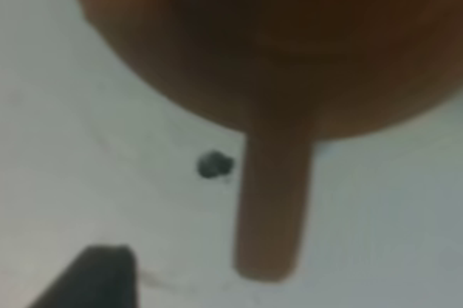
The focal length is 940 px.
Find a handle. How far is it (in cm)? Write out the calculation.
Location: (270, 206)
Edges: (238, 197), (307, 204)
Span in the image = √((307 − 238)² + (204 − 197)²) = 69 px
Physical span ≈ 1.5 cm
Depth = focal length × physical span / span in the image = 940 × 1.5 / 69 = 20.4 cm
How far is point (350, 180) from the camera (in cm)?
21.0
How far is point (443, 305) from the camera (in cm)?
21.3
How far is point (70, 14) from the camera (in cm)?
20.3
